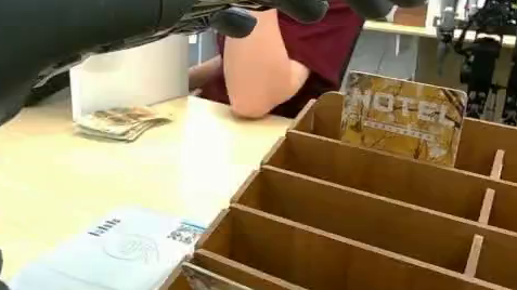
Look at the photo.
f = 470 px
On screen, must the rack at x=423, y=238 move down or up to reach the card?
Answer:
up
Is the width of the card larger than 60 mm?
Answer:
No.
